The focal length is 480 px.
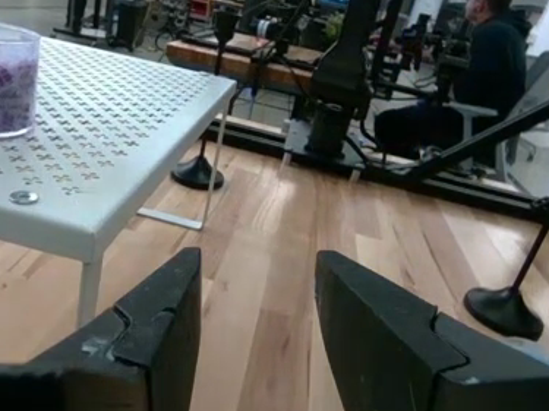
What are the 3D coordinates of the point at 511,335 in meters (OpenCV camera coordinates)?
(0.231, 0.128, 0.494)

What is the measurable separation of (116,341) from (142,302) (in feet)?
0.043

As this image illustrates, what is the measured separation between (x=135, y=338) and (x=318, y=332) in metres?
0.342

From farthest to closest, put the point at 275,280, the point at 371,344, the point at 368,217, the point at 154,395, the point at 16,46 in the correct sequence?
the point at 368,217 > the point at 275,280 > the point at 16,46 > the point at 371,344 > the point at 154,395

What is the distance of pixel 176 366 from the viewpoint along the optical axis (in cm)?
7.2

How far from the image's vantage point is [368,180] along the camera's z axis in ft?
2.728

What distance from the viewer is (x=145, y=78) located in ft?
1.276

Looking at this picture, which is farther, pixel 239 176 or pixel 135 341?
pixel 239 176

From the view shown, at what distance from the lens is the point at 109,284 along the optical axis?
1.298ft

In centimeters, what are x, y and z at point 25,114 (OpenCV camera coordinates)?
(-11.6, -4.2, 20.9)

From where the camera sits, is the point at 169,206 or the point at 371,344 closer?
the point at 371,344

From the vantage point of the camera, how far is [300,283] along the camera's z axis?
1.557 ft

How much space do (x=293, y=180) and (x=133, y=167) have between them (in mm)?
535

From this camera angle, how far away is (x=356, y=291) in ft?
0.282

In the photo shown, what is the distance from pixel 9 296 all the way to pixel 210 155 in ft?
1.391

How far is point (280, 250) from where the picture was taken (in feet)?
1.721

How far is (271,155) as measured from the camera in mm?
826

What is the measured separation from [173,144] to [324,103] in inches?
21.00

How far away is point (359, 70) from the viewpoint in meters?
0.705

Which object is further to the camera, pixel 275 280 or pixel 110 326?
pixel 275 280

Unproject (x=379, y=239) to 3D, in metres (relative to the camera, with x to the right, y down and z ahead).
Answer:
(0.131, 0.042, 0.619)

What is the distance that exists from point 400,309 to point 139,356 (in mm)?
41

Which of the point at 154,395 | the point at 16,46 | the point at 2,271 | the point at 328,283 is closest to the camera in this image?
the point at 154,395
